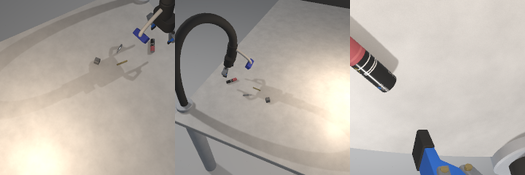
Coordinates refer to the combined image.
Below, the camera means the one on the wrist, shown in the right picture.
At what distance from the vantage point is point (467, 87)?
0.236 m

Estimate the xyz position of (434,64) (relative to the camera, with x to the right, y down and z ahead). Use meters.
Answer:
(-0.002, -0.020, 0.208)

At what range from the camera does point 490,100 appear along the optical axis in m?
0.259

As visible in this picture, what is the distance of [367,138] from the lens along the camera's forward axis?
0.268 m

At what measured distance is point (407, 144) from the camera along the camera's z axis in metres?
0.290

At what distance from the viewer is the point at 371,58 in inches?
6.92

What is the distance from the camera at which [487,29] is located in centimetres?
19.4

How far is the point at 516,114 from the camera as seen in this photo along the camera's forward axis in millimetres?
288

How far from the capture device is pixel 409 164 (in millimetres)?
1900
